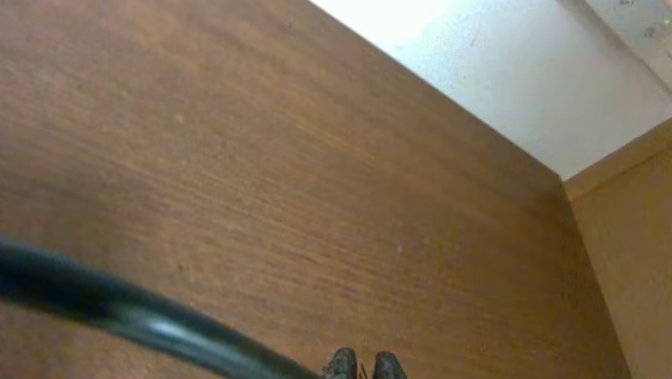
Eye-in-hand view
For this image, determine the depth of the point at (x=379, y=117).
35.3 cm

Is the point at (x=387, y=87) at a shallower depth than the point at (x=331, y=88)? Return a boolean.
False

How far from the camera would you say the point at (x=347, y=59) is?
36.8 cm

